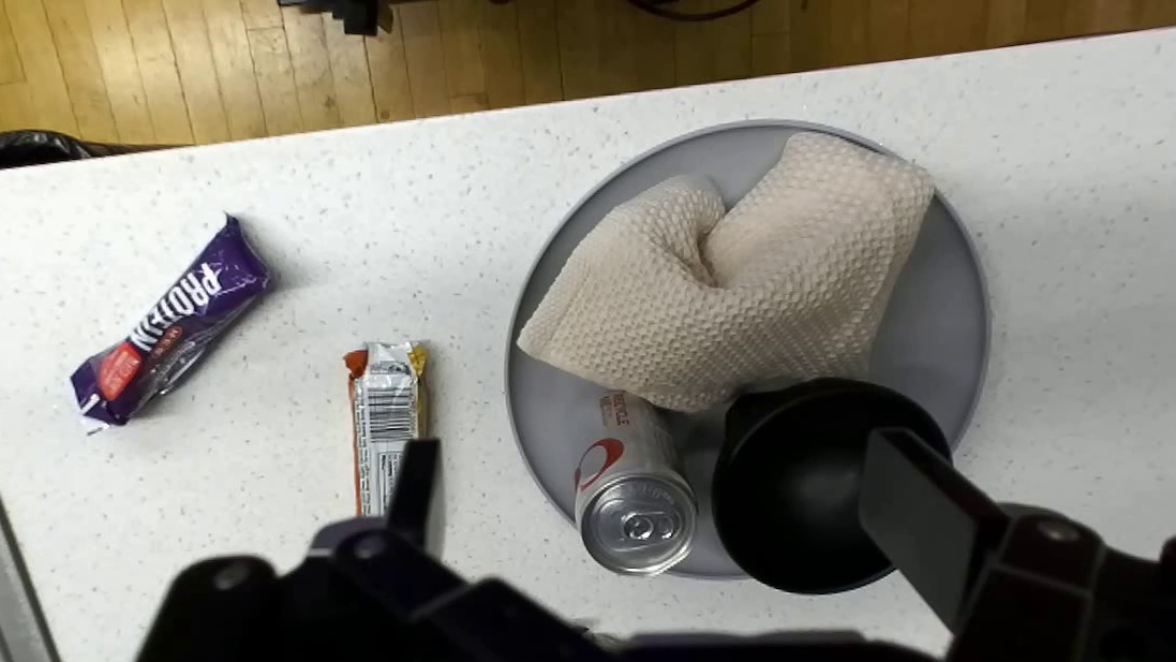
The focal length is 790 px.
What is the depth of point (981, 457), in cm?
46.5
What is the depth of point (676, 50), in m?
1.207
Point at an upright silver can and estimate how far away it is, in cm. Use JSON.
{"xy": [637, 514], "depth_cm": 37.1}
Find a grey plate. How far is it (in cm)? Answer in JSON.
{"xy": [940, 291], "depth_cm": 43.1}
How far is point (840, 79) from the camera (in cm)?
40.8
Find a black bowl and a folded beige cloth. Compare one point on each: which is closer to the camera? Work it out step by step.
Black bowl: at (810, 494), depth ~ 45.3 cm
Folded beige cloth: at (747, 278), depth ~ 37.5 cm
Comparison: 37.5 < 45.3
Closer: folded beige cloth
